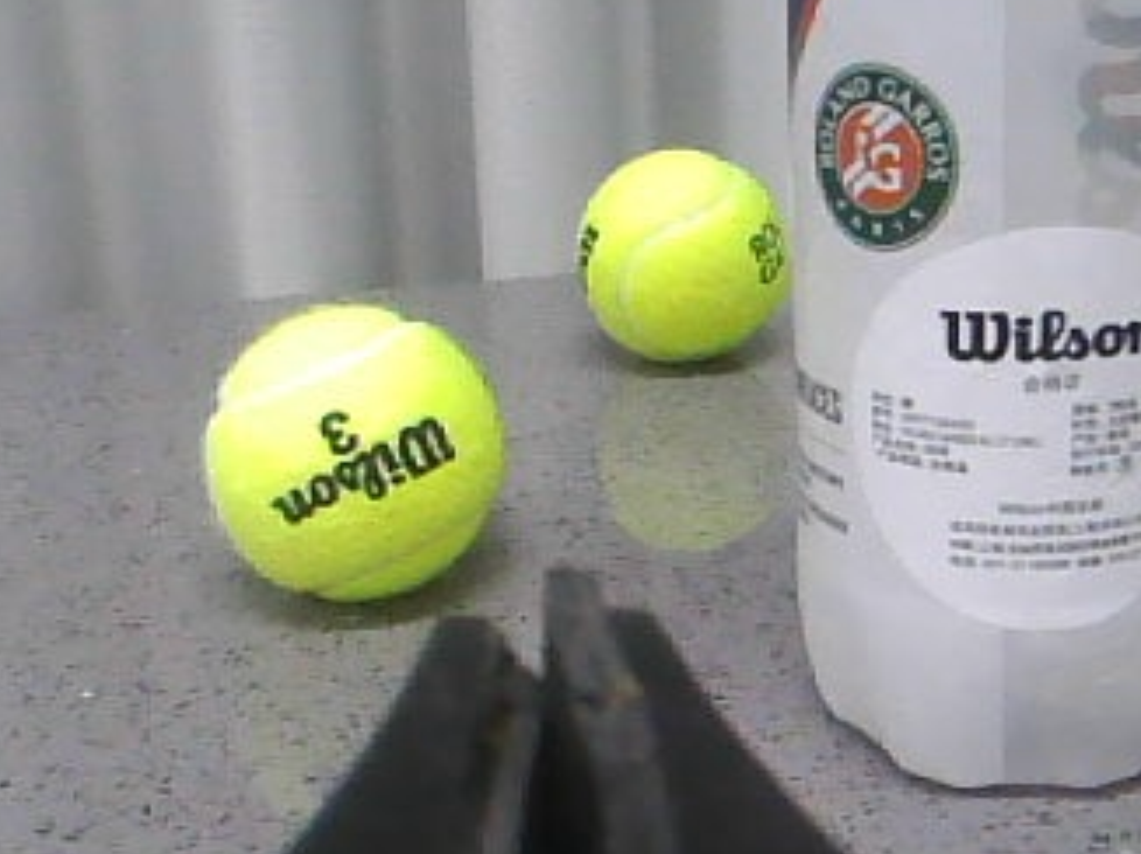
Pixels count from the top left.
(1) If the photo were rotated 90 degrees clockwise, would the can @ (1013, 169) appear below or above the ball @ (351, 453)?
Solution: Below.
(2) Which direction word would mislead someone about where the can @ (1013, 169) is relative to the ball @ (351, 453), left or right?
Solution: Left.
